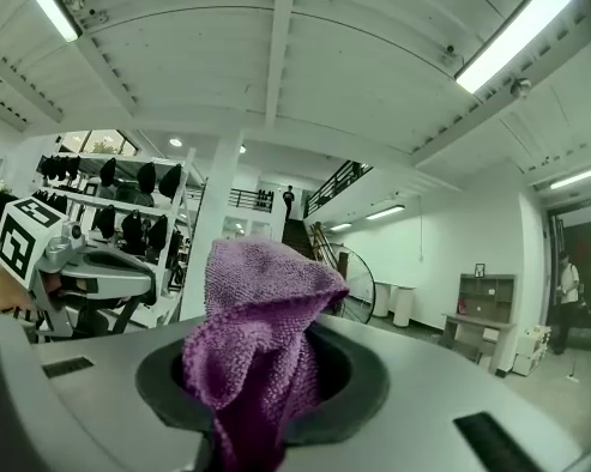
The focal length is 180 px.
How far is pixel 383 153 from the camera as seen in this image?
2229 millimetres

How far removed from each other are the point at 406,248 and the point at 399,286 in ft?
3.140

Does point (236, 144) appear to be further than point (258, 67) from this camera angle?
Yes

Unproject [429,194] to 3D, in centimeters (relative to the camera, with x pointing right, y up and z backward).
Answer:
(272.0, 76.9, -326.0)

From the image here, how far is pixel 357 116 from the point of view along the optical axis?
1.819 meters

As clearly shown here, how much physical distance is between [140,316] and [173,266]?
1.626 feet

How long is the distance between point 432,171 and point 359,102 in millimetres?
1617

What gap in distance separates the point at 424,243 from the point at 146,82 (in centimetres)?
507.7

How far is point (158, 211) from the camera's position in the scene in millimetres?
1135

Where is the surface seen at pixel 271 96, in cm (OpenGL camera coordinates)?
(-19.2, 134.0, -144.9)

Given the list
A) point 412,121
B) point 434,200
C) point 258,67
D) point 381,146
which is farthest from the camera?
point 434,200

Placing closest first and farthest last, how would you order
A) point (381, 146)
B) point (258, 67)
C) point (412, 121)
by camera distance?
point (258, 67) → point (412, 121) → point (381, 146)

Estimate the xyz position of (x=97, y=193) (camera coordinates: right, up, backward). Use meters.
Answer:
(-1.899, 0.381, -1.112)

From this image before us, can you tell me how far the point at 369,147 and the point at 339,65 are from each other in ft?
3.891

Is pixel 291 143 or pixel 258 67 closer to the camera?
pixel 258 67

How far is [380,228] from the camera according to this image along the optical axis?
4.716m

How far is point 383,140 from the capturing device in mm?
2161

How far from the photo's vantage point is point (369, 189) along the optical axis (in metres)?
3.723

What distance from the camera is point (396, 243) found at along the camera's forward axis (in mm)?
4074

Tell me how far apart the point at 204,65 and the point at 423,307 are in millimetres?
4766

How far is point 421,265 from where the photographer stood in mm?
3281

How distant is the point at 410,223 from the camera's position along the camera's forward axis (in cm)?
372.4
